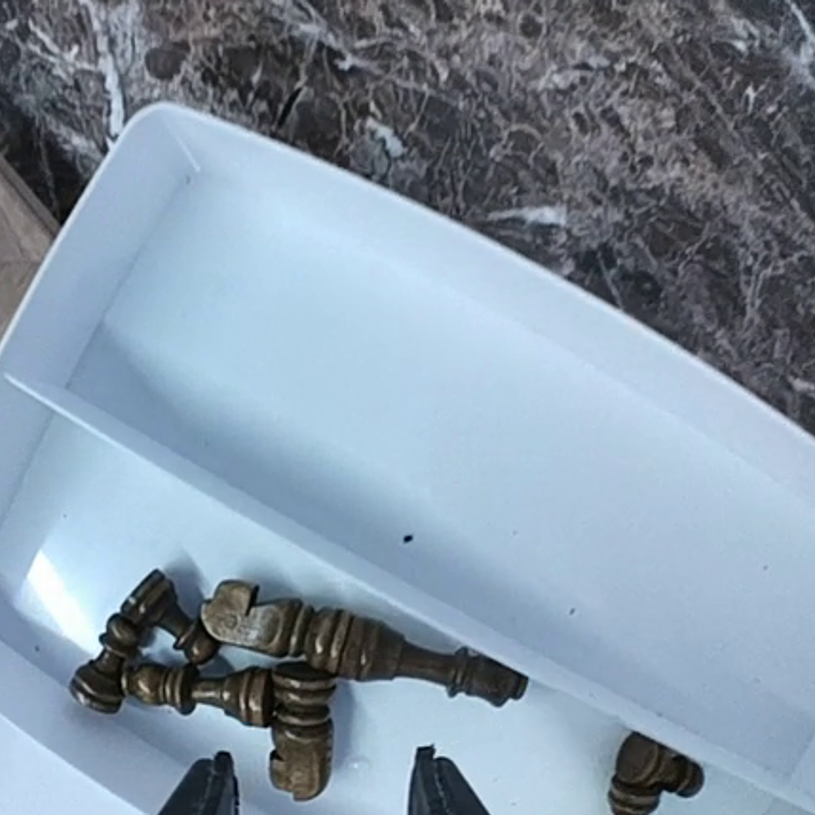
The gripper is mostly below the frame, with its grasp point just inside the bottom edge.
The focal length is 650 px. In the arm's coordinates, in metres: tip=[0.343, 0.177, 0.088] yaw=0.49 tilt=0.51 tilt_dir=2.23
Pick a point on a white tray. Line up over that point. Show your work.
White tray: pixel (529, 466)
Spot straight below the gripper: (347, 679)
Gap right in the image ≈ 0.048 m
Gap up in the image ≈ 0.054 m
Image right, in the arm's axes = (cos(yaw), sin(yaw)) = (cos(0.49), sin(0.49)) = (0.882, 0.471)
Image up, in the arm's axes = (-sin(yaw), cos(yaw)) = (-0.471, 0.882)
Move = gap right × image right + gap up × image up = 0.048 × (0.882, 0.471) + 0.054 × (-0.471, 0.882) = (0.017, 0.070) m
Goal = tip + move = (0.343, 0.177) + (0.017, 0.070) = (0.360, 0.247) m
Length of the move = √(0.017² + 0.070²) = 0.072 m
Lined up before moving (within 0.02 m)? 0.072 ≥ 0.02, so no
